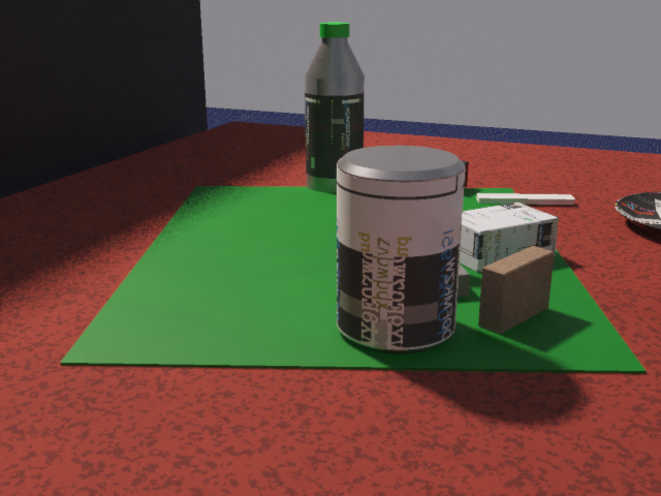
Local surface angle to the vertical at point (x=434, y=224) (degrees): 0
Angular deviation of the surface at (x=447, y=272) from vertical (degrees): 0
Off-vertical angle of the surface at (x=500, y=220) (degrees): 90
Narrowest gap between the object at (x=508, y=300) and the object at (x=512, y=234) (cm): 6
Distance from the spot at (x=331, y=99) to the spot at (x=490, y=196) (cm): 18
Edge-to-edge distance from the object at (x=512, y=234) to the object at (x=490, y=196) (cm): 11
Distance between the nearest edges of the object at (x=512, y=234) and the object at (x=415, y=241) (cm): 8
